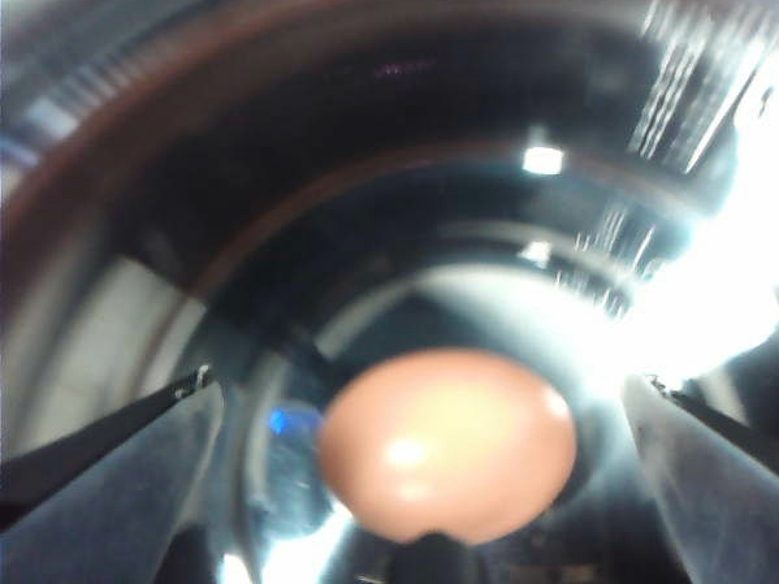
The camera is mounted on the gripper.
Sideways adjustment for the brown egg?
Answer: 0.5 cm right.
